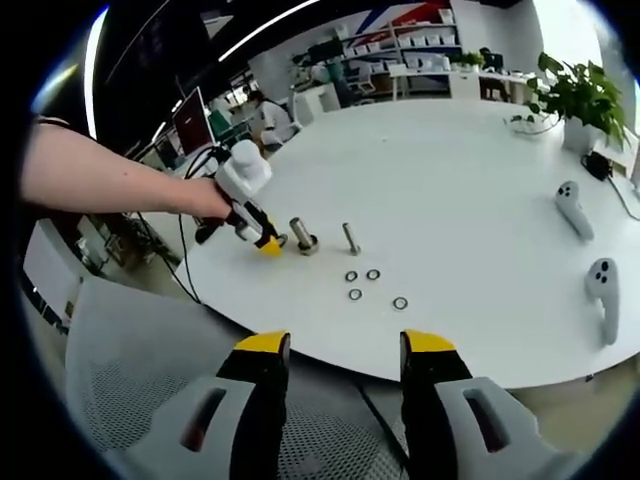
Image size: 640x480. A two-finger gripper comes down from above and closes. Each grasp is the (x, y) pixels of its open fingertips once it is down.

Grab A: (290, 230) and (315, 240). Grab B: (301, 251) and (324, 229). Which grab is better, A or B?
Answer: A

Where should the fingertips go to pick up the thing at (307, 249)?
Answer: [[294, 247], [310, 224]]

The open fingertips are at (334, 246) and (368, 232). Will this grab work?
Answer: Yes

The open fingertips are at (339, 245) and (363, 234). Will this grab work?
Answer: Yes

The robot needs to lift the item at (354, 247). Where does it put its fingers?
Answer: [[337, 241], [365, 237]]

